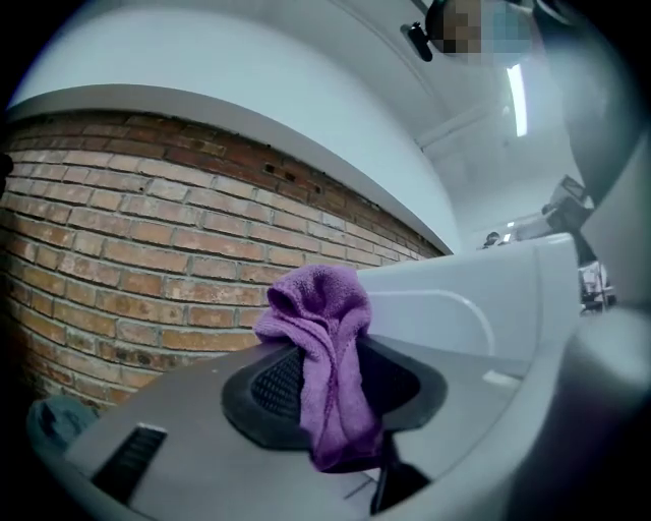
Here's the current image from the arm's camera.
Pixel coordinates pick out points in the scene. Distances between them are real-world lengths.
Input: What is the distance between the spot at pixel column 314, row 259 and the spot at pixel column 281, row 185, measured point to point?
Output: 27.5 cm.
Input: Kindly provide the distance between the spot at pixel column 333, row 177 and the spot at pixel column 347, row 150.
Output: 11.9 cm.
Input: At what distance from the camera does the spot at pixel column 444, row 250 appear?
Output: 138.4 cm.
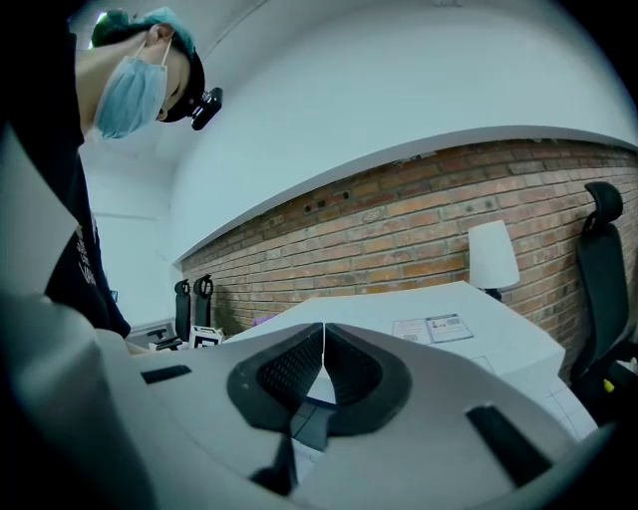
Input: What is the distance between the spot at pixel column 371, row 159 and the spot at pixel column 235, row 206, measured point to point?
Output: 72.4 cm.
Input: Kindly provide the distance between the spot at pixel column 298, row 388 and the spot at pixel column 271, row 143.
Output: 86.1 cm.
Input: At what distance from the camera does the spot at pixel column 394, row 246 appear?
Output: 53.1 cm.
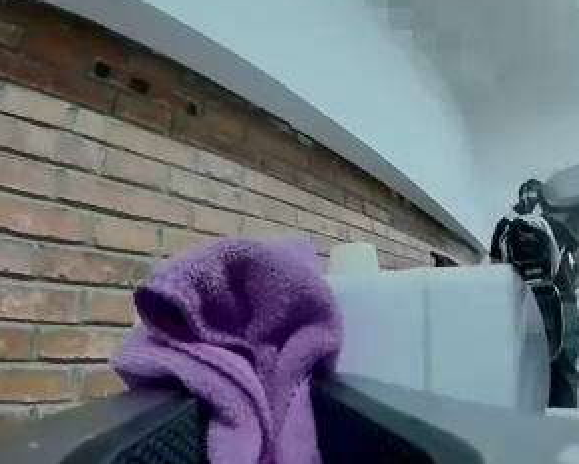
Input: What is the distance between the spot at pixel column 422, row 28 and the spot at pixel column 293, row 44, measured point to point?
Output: 195.9 cm.
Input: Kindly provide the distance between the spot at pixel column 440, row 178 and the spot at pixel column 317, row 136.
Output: 99.1 cm.
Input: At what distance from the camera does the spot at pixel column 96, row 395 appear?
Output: 36.4 cm.
